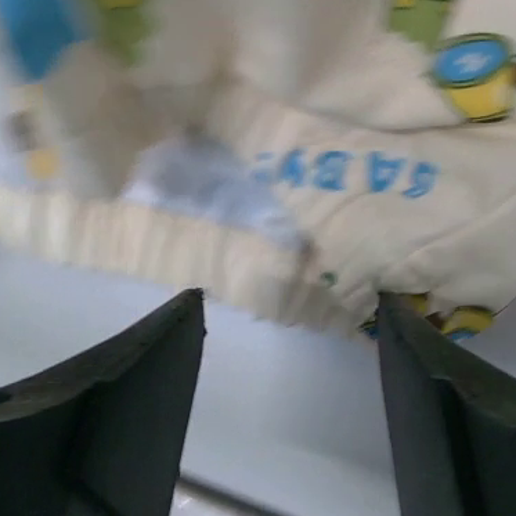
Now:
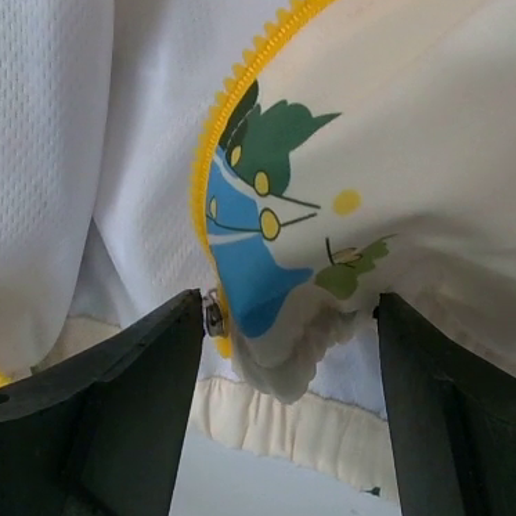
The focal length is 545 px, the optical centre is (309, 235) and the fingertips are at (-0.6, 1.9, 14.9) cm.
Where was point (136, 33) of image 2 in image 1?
out of view
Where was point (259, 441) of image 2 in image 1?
[91, 254]
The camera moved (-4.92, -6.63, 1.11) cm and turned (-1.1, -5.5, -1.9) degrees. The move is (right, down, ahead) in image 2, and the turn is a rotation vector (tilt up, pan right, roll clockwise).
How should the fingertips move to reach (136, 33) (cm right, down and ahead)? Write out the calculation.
In image 1: out of view, so can't triangulate
Estimated depth ≈ 16.3 cm
Right of the camera = (x - centre x) * depth / focal length = (136 - 309) * 16.3 / 545 = -5.2 cm
Down from the camera = (y - centre y) * depth / focal length = (33 - 235) * 16.3 / 545 = -6.0 cm
Offset = (right, down, depth) - fingertips = (-5.2, -6.0, 16.3) - (-0.6, 1.9, 14.9) = (-4.6, -7.9, 1.4) cm
Between the fingers? no
